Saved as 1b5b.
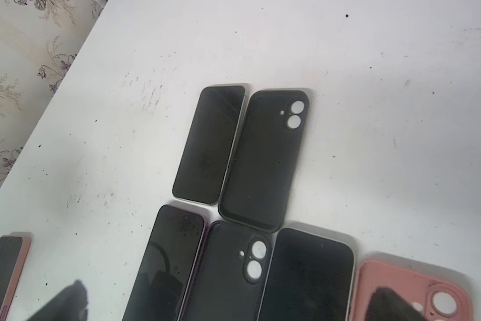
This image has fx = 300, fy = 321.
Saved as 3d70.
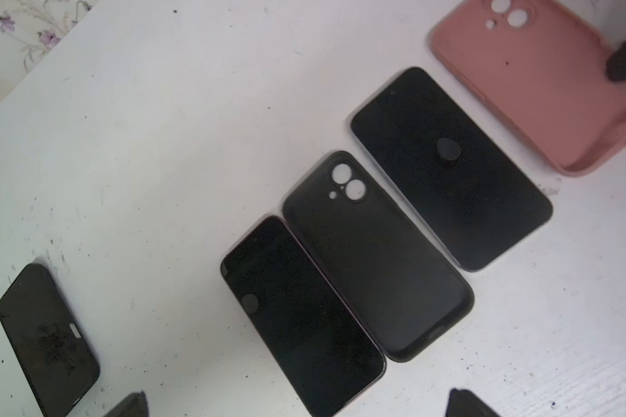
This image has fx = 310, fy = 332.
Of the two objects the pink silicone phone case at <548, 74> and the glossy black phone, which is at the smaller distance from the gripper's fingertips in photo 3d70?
The glossy black phone
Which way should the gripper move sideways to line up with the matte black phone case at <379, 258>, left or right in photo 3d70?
Right
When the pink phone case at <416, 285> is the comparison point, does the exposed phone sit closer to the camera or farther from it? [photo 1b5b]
Farther
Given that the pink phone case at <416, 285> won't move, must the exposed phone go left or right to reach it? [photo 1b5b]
Right
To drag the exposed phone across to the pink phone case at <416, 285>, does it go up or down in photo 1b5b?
Down
